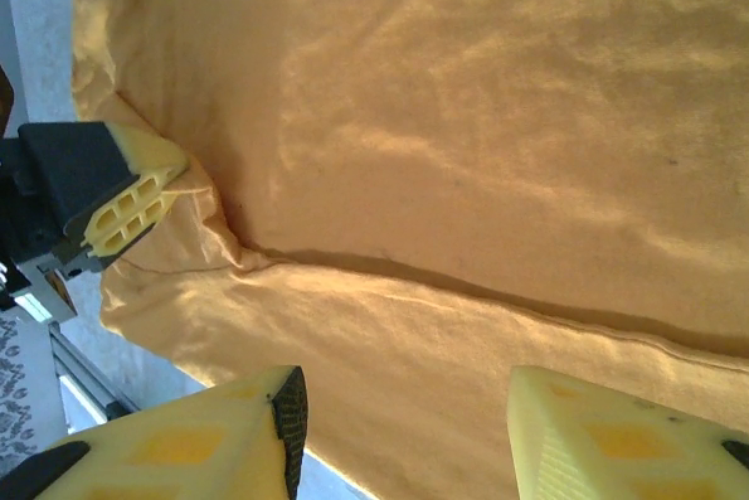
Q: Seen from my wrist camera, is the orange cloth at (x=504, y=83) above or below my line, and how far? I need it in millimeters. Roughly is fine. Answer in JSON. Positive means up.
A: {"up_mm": 36}
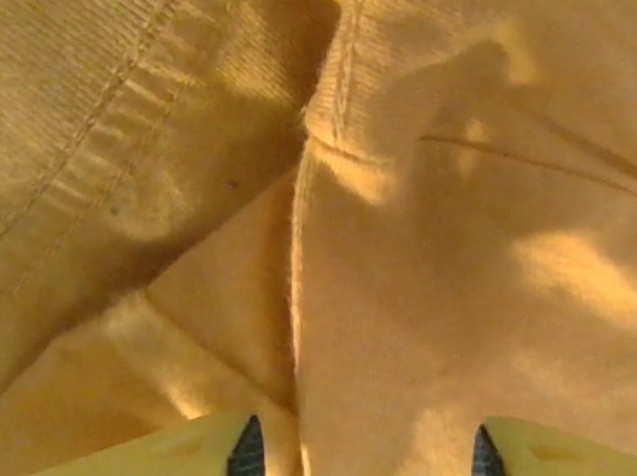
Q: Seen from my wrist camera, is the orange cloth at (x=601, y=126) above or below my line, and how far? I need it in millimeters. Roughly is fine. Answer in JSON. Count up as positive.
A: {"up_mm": 38}
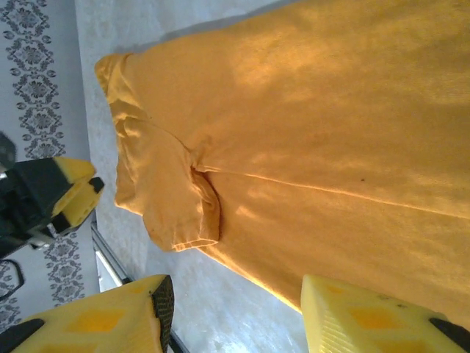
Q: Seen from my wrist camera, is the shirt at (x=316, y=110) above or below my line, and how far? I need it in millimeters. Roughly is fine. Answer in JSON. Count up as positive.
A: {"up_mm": 34}
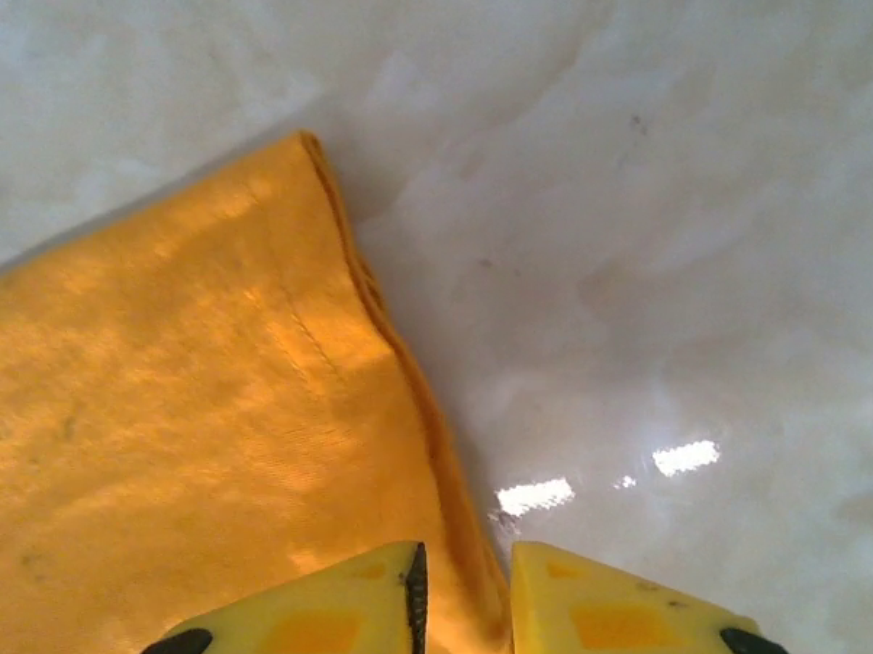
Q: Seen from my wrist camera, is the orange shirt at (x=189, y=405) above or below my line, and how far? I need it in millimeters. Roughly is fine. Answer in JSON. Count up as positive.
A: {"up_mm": 7}
